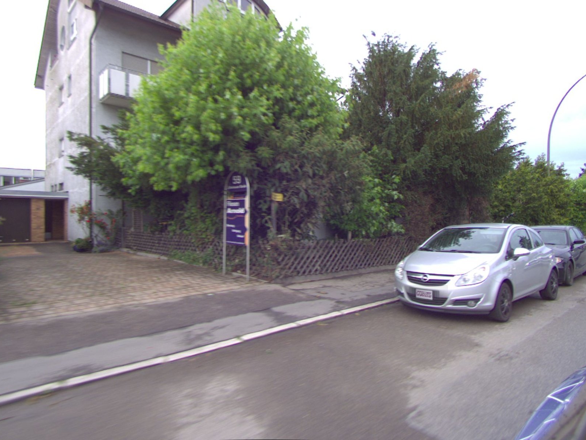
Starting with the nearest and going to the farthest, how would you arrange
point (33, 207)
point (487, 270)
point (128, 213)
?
point (487, 270) < point (128, 213) < point (33, 207)

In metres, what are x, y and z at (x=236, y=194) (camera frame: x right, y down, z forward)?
(-1.30, -0.55, 8.29)

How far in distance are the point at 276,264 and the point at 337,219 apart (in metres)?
3.66

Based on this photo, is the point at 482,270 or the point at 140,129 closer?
the point at 482,270

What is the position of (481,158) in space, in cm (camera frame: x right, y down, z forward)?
(579, -181, 1166)

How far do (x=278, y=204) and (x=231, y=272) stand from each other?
2083mm

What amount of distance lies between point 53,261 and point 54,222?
11.1 meters

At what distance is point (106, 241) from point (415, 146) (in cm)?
1228

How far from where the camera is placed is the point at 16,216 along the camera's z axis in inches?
655

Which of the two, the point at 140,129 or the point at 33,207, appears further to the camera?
the point at 33,207

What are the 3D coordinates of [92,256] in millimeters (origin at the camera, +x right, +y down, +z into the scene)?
(-6794, 1206, 11887)

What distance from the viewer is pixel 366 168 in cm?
1096

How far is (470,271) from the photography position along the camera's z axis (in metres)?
5.56

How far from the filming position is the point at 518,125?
37.3 ft

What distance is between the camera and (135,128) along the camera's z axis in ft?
26.6

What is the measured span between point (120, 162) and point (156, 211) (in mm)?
2351

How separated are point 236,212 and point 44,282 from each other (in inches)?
167

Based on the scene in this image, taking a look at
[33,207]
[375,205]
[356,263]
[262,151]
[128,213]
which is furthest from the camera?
[33,207]

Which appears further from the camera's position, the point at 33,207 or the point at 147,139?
the point at 33,207

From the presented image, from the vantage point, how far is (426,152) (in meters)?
10.7

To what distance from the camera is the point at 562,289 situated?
8420mm

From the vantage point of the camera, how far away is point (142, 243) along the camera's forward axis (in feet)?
42.9

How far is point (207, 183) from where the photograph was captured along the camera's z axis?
929cm
